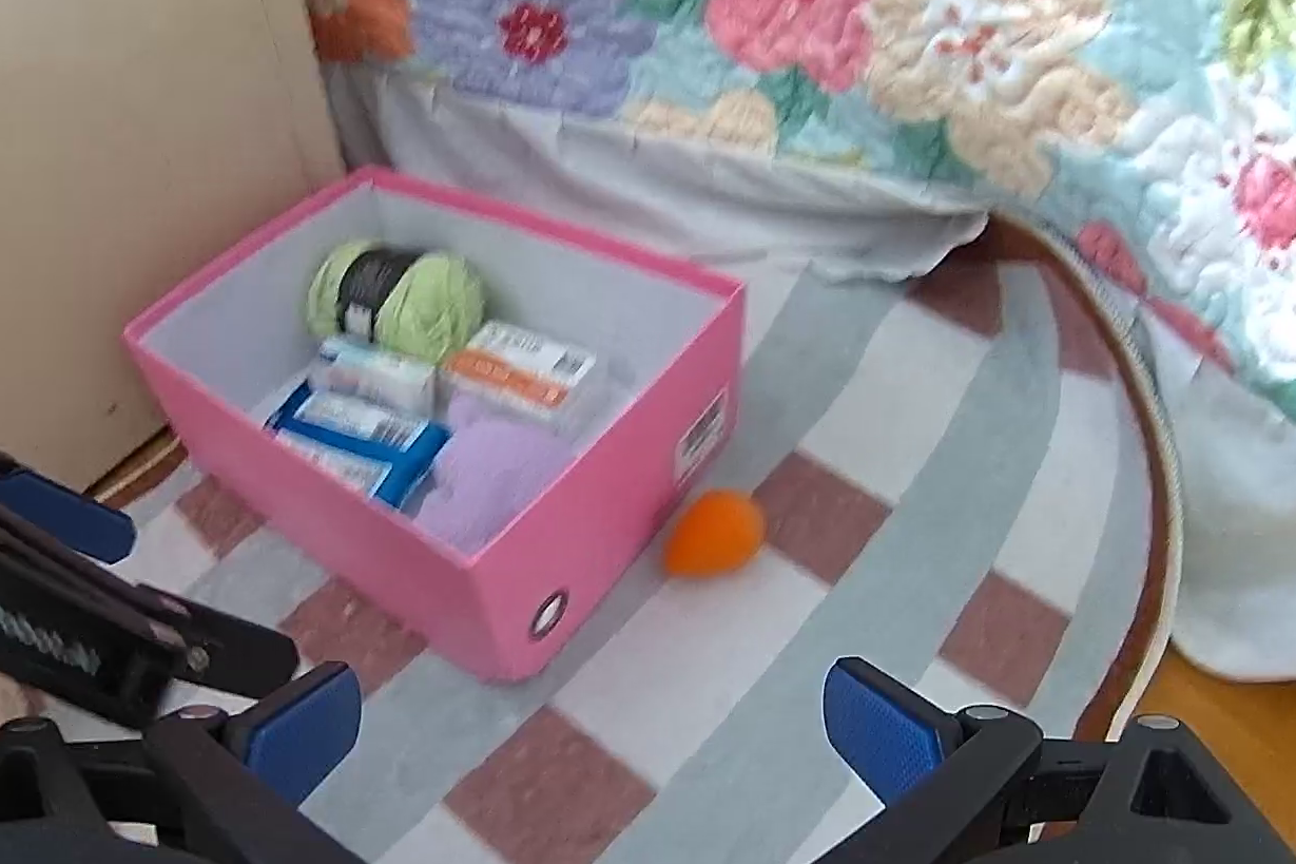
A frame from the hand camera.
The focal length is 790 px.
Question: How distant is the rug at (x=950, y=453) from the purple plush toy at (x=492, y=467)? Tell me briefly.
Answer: Looks like 10.4in.

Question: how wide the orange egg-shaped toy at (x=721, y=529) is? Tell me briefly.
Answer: Around 1.8in, I'd say.

